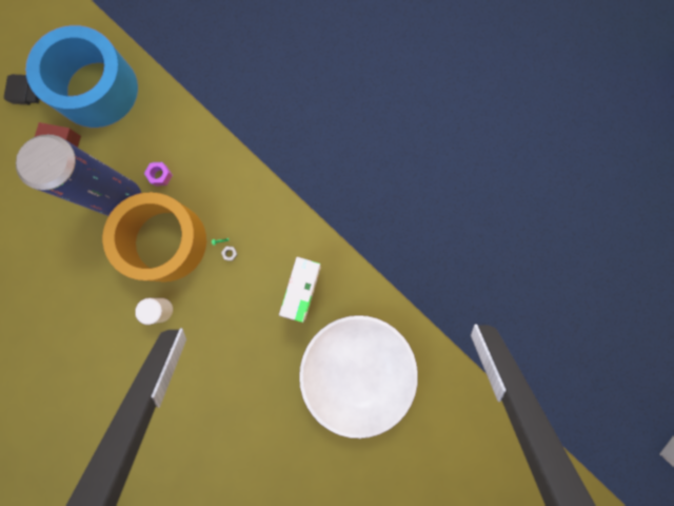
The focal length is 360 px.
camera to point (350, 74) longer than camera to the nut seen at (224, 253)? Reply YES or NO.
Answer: YES.
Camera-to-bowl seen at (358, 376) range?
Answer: 44.4 cm.
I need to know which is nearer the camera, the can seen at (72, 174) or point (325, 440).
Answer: The can seen at (72, 174).
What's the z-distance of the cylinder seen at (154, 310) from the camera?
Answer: 41.5 cm.
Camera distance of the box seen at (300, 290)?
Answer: 39.8 cm.
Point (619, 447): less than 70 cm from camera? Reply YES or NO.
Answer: NO.
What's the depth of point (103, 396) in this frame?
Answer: 43.3 cm.
